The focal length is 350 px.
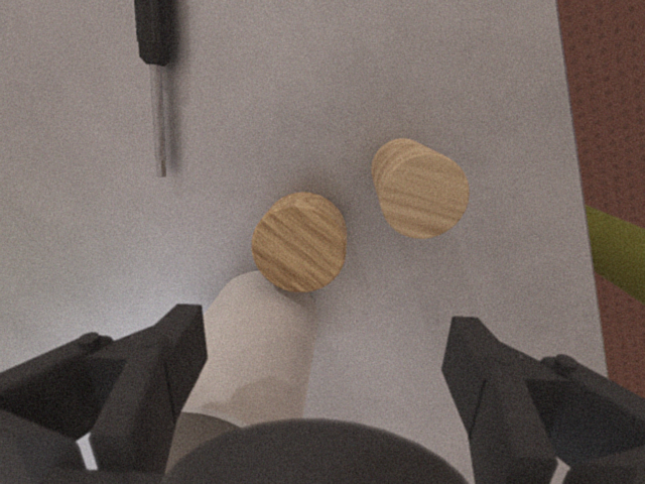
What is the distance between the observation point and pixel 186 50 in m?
0.192

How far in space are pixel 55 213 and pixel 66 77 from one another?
0.283ft

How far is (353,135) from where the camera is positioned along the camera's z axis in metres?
0.201

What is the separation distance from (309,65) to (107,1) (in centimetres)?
11.2

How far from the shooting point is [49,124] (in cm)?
21.3

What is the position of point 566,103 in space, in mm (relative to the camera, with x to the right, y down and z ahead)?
(129, -73, 186)

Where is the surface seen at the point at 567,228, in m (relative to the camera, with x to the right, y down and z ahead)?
(0.145, -0.008, 0.209)

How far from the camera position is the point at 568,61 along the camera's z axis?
84.3cm

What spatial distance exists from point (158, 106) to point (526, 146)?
0.203 metres

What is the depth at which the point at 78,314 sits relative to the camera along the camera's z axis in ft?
0.853

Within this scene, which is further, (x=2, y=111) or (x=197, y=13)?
(x=2, y=111)

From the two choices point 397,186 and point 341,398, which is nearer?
point 397,186

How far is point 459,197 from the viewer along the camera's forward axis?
0.443 ft

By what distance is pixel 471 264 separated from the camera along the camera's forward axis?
22.2 cm

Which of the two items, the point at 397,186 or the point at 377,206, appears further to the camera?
the point at 377,206

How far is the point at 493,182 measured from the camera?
203mm

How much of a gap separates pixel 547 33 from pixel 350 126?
107mm
